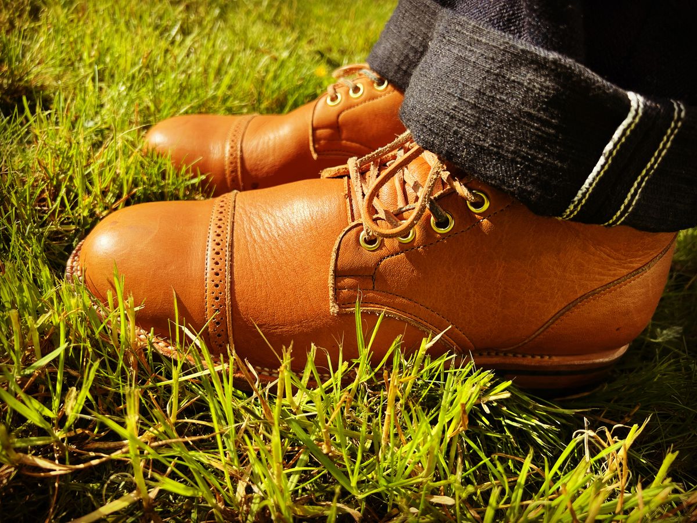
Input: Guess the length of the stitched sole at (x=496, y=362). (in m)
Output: Approximately 0.274 metres
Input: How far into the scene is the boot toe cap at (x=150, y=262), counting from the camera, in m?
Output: Approximately 0.327 metres
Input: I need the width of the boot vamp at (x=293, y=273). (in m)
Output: Approximately 0.092 metres
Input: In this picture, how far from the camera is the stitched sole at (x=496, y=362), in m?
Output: Approximately 0.347 metres
